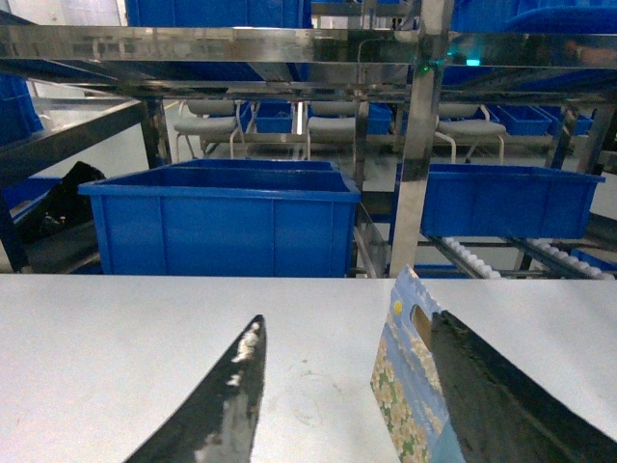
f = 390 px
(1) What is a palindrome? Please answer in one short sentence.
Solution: A palindrome is a word or phrase that reads the same forwards and backwards.
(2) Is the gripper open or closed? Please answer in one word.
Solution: Open
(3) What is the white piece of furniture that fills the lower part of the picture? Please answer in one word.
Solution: Table
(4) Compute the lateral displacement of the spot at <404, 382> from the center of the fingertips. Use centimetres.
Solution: 6.9 right
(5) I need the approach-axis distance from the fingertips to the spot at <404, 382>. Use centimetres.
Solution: 14.7
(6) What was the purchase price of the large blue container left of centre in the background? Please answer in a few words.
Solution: The photo cannot show that.
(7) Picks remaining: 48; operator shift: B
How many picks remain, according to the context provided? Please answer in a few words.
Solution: 48 picks remain.
